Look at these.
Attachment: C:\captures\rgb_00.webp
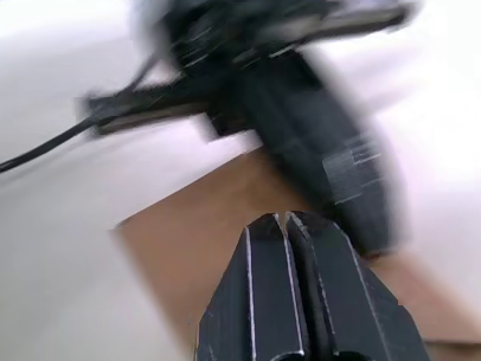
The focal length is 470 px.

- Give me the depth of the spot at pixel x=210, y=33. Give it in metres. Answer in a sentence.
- The camera is separated from the spot at pixel x=210, y=33 by 0.140 m.
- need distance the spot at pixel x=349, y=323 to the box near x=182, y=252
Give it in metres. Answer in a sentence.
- The distance separating the spot at pixel x=349, y=323 and the box near x=182, y=252 is roughly 0.077 m.
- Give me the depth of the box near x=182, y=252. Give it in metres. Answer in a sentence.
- From where the picture was taken, the box near x=182, y=252 is about 0.132 m away.
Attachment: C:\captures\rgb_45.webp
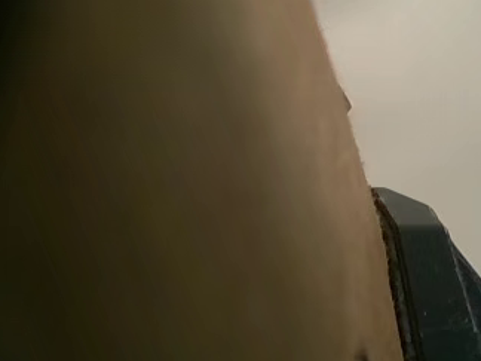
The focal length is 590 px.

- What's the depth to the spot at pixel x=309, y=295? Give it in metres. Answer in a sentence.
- Seen from the camera, the spot at pixel x=309, y=295 lies at a depth of 0.091 m.
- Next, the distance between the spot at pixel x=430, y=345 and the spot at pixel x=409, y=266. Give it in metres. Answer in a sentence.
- The estimated distance from the spot at pixel x=409, y=266 to the spot at pixel x=430, y=345 is 0.011 m.
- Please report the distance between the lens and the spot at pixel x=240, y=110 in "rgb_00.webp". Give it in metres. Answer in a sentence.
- The distance from the camera to the spot at pixel x=240, y=110 in "rgb_00.webp" comes out to 0.144 m.
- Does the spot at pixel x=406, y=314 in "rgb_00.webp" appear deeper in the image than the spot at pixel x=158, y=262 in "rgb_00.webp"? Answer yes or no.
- No
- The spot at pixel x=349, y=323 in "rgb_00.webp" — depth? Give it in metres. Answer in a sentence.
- The distance from the camera to the spot at pixel x=349, y=323 in "rgb_00.webp" comes out to 0.063 m.
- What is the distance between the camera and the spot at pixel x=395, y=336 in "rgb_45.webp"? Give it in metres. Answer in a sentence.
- The camera sees the spot at pixel x=395, y=336 in "rgb_45.webp" at a depth of 0.067 m.
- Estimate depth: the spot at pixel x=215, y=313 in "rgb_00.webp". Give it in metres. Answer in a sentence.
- Measured from the camera, the spot at pixel x=215, y=313 in "rgb_00.webp" is 0.068 m away.
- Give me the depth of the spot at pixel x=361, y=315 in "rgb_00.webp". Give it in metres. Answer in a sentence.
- The z-distance from the camera to the spot at pixel x=361, y=315 in "rgb_00.webp" is 0.064 m.
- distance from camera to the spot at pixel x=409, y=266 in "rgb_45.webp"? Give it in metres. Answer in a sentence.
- Relative to the camera, the spot at pixel x=409, y=266 in "rgb_45.webp" sits at a depth of 0.070 m.
